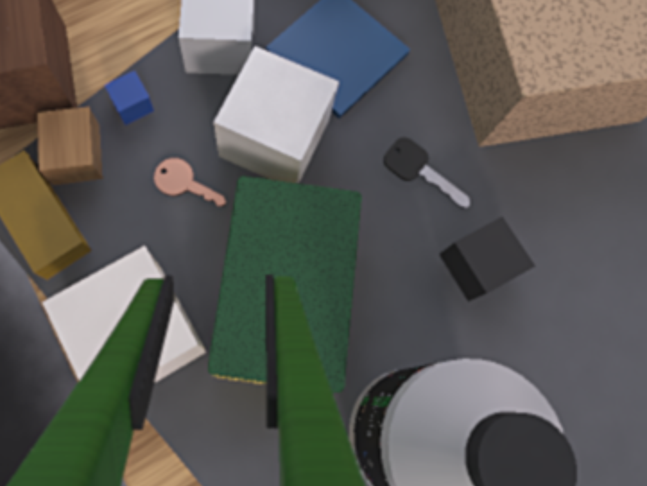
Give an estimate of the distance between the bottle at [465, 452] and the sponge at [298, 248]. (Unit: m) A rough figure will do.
0.14 meters
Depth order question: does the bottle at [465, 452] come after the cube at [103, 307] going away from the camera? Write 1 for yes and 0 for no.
0
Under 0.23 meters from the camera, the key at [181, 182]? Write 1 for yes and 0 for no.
0
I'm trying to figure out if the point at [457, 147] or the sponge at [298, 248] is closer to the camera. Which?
the sponge at [298, 248]
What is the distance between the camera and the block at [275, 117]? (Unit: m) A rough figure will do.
0.32 meters
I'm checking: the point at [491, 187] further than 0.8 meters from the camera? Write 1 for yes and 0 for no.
0
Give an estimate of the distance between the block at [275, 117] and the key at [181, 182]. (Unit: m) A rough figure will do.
0.07 meters
